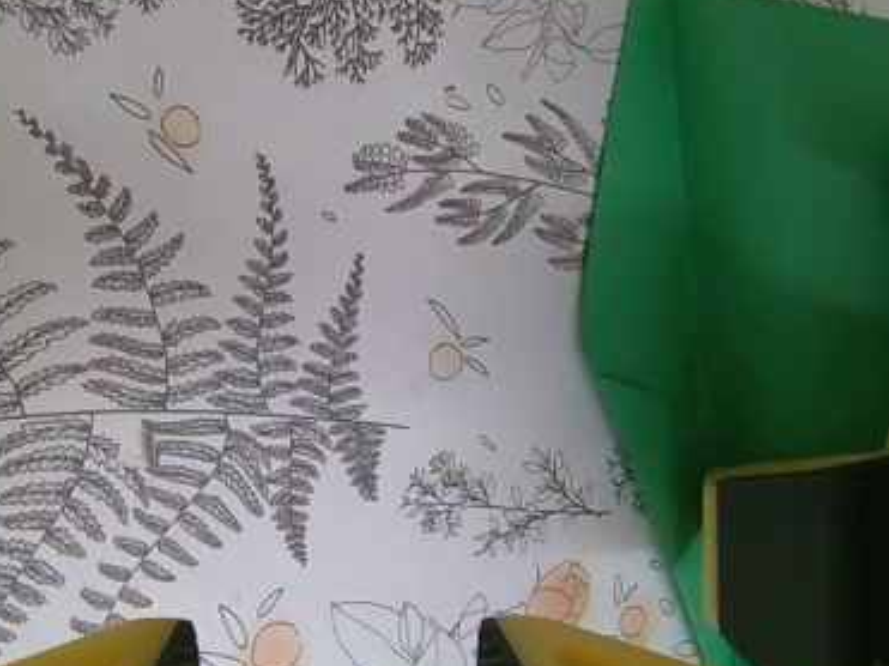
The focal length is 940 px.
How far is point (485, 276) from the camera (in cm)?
20.1
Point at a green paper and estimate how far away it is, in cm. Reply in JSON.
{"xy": [770, 259], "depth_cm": 21.2}
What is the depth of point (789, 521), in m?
0.180
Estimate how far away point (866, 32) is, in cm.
20.0
